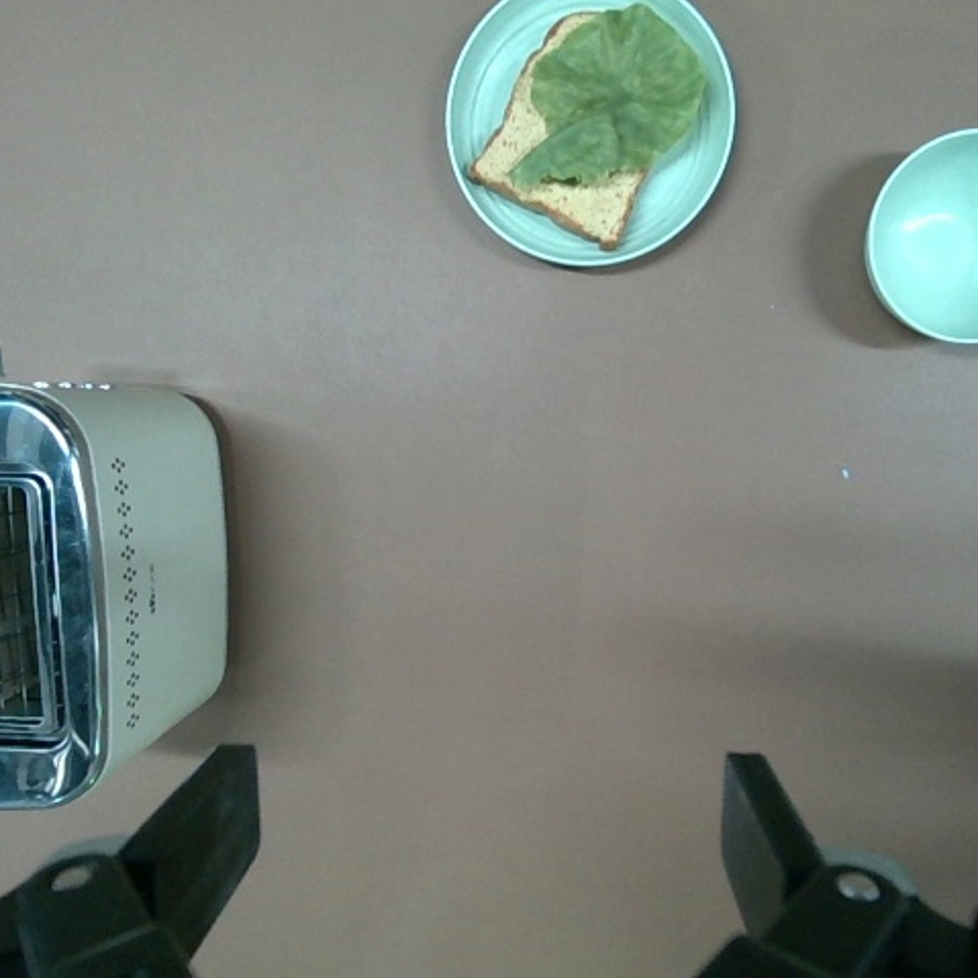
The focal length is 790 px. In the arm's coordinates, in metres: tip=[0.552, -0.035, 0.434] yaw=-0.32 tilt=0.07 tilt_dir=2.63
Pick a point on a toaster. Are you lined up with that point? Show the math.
Toaster: pixel (74, 493)
Going straight down, the gripper lands at: (568, 535)
Error right in the picture ≈ -0.268 m
Error up in the picture ≈ 0.049 m
Picture right, in the arm's axes = (cos(yaw), sin(yaw)) = (cos(-0.32), sin(-0.32)) = (0.949, -0.315)
Picture up, in the arm's axes = (-sin(yaw), cos(yaw)) = (0.315, 0.949)
Move = error right × picture right + error up × picture up = -0.268 × (0.949, -0.315) + 0.049 × (0.315, 0.949) = (-0.239, 0.131) m
New position = tip + move = (0.552, -0.035) + (-0.239, 0.131) = (0.313, 0.096) m
Length of the move = √((-0.239)² + 0.131²) = 0.273 m
Lined up (within 0.02 m)? 0.273 ≥ 0.02, so no
